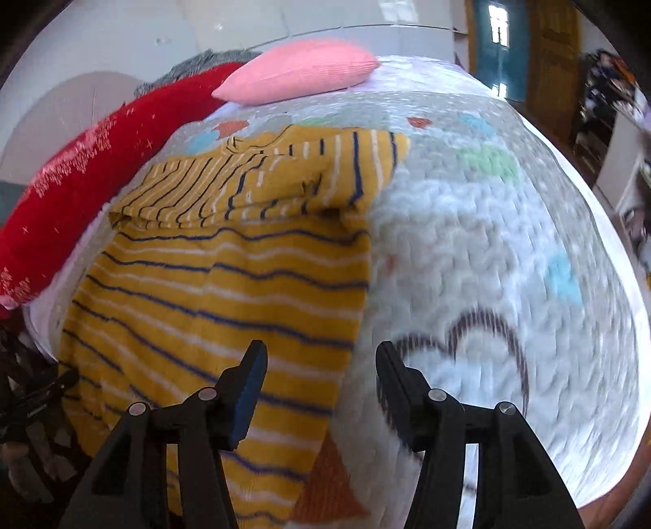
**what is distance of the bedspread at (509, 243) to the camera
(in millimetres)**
169 millimetres.

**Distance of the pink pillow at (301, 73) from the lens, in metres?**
0.439 metres.

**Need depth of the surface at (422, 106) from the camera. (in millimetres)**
366 millimetres.

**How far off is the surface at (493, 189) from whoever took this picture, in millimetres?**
208 millimetres.

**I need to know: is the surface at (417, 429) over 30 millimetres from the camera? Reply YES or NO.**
YES.

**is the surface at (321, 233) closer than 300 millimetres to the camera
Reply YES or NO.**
YES.

